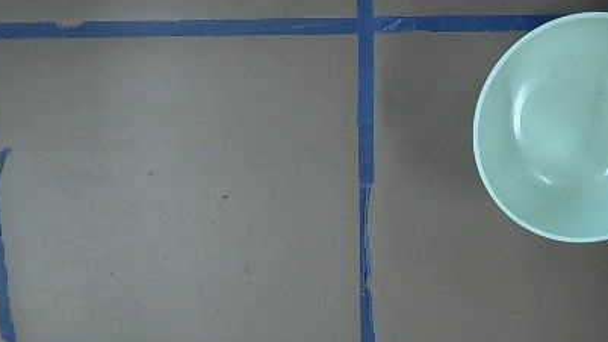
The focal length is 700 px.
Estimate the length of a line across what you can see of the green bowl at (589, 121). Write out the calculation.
Actual size ≈ 13.4 cm
Edge pixels: (588, 12), (588, 241)
Size in pixels = 241 - 12 = 229 px
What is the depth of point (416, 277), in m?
0.48
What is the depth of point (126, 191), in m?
0.46
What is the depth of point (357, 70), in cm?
44.9
